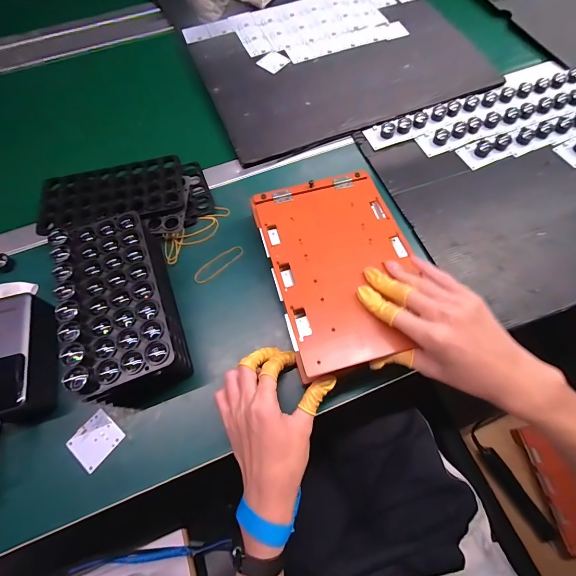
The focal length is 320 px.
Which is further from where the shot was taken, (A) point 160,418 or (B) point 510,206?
(B) point 510,206

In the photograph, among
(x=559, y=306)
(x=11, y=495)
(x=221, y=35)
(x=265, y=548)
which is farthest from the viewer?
(x=221, y=35)

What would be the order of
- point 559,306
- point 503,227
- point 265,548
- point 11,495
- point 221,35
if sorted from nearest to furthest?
point 265,548, point 11,495, point 559,306, point 503,227, point 221,35

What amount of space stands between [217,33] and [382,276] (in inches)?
22.34

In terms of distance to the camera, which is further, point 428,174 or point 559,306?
point 428,174

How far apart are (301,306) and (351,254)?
90 mm

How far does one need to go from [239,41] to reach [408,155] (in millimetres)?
377

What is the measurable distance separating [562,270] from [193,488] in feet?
2.034

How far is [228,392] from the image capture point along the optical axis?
33.3cm

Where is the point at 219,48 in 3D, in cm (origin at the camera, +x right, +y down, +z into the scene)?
(-12.3, -43.2, 56.2)

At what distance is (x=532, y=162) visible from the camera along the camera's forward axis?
0.481 m

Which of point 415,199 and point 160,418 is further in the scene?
point 415,199

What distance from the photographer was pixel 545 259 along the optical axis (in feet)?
1.383

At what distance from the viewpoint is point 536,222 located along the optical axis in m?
0.446

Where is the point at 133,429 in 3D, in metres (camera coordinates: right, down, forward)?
(-0.169, 0.154, 0.342)

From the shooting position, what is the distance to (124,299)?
33.0 cm

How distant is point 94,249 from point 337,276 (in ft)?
0.907

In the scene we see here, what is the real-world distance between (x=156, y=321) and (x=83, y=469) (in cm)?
17.2

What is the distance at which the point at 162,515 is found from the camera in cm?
48.2

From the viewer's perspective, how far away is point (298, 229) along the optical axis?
1.285ft

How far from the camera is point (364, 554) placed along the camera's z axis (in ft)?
1.332

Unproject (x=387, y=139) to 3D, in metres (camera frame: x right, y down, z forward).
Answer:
(0.155, -0.233, 0.496)

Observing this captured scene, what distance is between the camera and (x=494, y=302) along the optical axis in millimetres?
397
